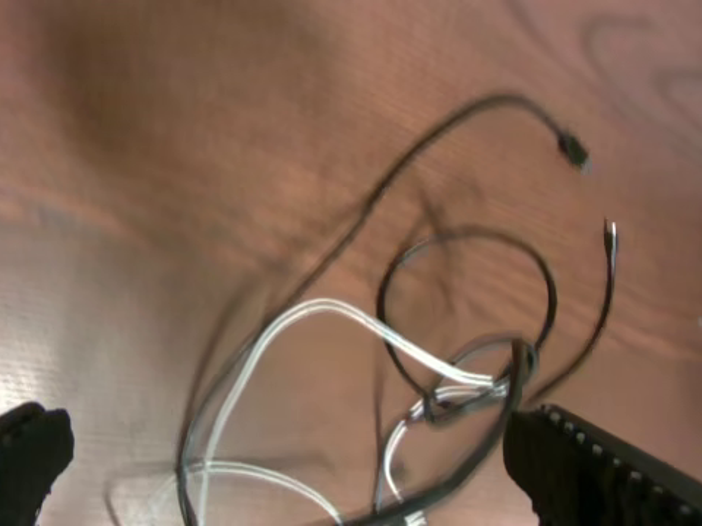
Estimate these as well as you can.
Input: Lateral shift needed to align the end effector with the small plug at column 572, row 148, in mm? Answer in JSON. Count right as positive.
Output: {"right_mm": 235}
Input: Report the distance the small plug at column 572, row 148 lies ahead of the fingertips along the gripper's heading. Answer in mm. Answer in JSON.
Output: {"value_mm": 326}
